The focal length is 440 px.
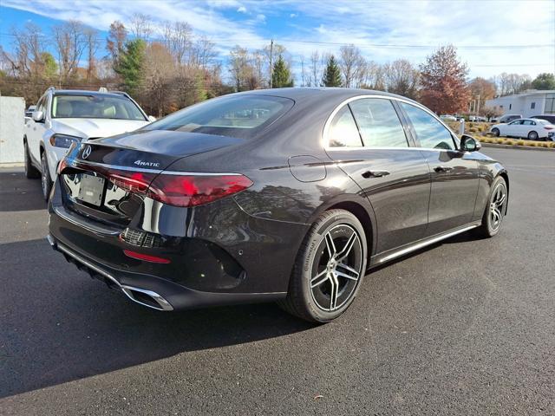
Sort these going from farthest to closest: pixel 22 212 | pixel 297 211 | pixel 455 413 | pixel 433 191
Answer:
1. pixel 22 212
2. pixel 433 191
3. pixel 297 211
4. pixel 455 413

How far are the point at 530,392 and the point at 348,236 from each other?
1.36 metres

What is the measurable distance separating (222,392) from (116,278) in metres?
0.87

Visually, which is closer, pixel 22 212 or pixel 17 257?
pixel 17 257

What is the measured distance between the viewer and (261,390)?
2.31 meters

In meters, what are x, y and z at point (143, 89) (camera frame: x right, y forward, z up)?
(-19.87, 64.75, 17.56)

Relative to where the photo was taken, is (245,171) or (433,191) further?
(433,191)

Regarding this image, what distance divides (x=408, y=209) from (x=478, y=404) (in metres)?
1.69

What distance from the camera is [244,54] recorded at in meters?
74.8

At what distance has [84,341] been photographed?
273 centimetres

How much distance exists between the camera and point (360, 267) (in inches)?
125

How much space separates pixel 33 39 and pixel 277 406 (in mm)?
89601

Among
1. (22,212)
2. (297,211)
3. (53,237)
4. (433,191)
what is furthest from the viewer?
(22,212)

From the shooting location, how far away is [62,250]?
302cm

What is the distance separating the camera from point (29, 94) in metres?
61.1

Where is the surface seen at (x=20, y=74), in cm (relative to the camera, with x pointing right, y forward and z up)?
(-4061, 6894, 2116)

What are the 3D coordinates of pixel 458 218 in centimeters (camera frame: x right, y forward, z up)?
(183, 443, -11)

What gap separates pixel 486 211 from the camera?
502 cm

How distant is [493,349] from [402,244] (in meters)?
1.15

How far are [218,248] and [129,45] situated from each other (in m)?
79.0

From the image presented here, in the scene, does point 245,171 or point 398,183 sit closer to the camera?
point 245,171

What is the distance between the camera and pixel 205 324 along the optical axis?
9.91 ft

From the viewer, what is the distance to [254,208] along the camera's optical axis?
2.49 m
